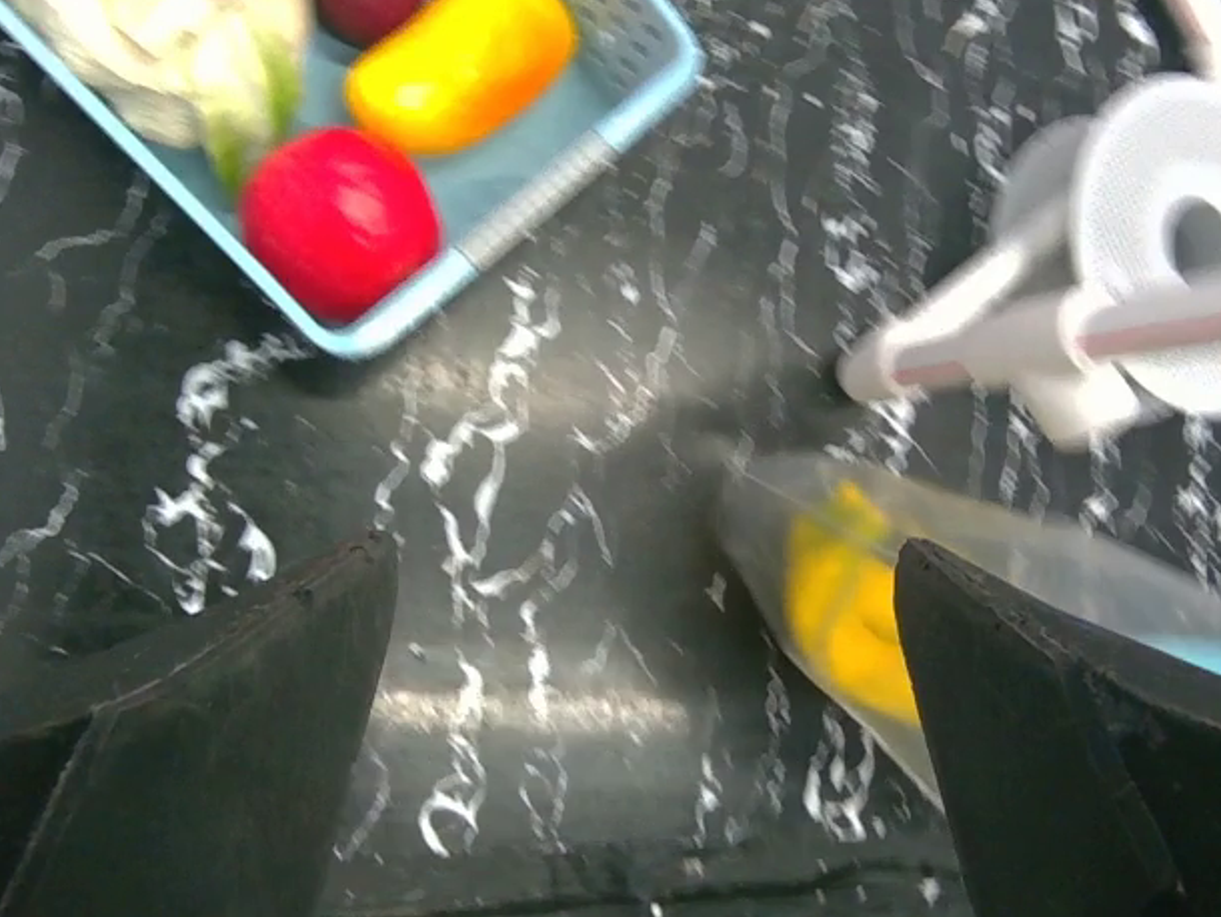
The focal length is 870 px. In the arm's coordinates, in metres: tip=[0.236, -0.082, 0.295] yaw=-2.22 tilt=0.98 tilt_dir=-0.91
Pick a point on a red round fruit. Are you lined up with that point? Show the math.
Red round fruit: pixel (339, 219)
Where the gripper would land if it went straight down: (440, 519)
Error right in the image ~ -0.049 m
Error up in the image ~ 0.116 m
Image right, in the arm's axes = (cos(yaw), sin(yaw)) = (cos(-2.22), sin(-2.22)) = (-0.605, -0.797)
Image up, in the arm's axes = (-sin(yaw), cos(yaw)) = (0.797, -0.605)
Move = error right * image right + error up * image up = -0.049 * (-0.605, -0.797) + 0.116 * (0.797, -0.605) = (0.122, -0.031) m
New position = tip + move = (0.236, -0.082) + (0.122, -0.031) = (0.358, -0.113) m
Distance to move = sqrt(0.122**2 + (-0.031)**2) = 0.126 m
Lined up (within 0.02 m)? 0.126 >= 0.02, so no
